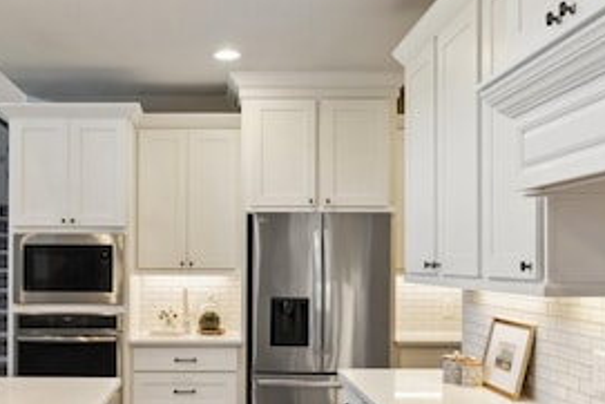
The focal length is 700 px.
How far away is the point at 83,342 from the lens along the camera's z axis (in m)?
4.61

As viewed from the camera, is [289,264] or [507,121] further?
[289,264]

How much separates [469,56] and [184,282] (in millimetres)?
3090

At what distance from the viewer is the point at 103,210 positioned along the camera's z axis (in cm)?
477

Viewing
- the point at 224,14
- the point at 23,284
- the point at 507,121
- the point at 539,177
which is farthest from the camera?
the point at 23,284

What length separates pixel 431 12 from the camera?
3.08 metres

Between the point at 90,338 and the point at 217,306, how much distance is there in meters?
1.02

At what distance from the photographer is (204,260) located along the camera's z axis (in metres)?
5.06

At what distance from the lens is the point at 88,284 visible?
468 centimetres

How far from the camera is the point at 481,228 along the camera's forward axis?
2.70 m

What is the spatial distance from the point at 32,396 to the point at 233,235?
2716 mm

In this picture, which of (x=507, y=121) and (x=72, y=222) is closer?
(x=507, y=121)

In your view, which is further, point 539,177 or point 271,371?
point 271,371

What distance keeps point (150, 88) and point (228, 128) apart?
2.76 ft

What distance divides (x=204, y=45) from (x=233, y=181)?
3.59 feet

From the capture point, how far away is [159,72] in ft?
16.6

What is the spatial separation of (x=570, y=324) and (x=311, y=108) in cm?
271

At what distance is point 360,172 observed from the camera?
193 inches

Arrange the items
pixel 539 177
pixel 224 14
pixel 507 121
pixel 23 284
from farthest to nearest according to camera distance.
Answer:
pixel 23 284
pixel 224 14
pixel 507 121
pixel 539 177

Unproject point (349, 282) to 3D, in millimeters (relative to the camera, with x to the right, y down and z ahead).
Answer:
(292, 544, 4735)

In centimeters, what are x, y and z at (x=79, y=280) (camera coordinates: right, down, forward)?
(-155, 54, 468)

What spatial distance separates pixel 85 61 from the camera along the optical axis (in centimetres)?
470

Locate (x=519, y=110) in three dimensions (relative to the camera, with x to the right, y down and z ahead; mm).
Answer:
(575, -241, 2046)
